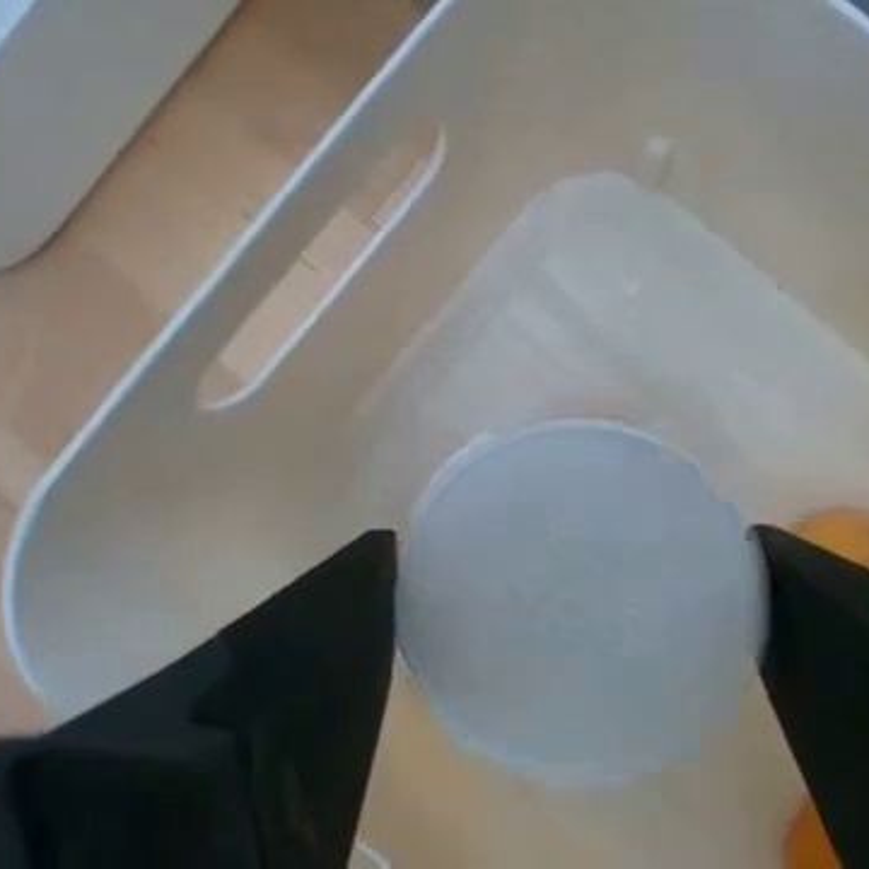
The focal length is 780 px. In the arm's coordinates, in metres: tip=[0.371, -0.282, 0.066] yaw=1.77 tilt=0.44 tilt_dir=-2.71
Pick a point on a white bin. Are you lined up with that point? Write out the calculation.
White bin: pixel (660, 129)
Where the gripper would land: (574, 564)
Offset right in the image ≈ 0.018 m
Offset up in the image ≈ 0.088 m
Image right, in the arm's axes = (cos(yaw), sin(yaw)) = (cos(1.77), sin(1.77)) = (-0.198, 0.980)
Image up, in the arm's axes = (-sin(yaw), cos(yaw)) = (-0.980, -0.198)
Move = offset right * image right + offset up * image up = 0.018 * (-0.198, 0.980) + 0.088 * (-0.980, -0.198) = (-0.090, 0.000) m
Goal = tip + move = (0.371, -0.282) + (-0.090, 0.000) = (0.281, -0.282) m
Length of the move = sqrt((-0.090)^2 + 0.000^2) = 0.090 m
Lined up (within 0.02 m)? 0.090 >= 0.02, so no
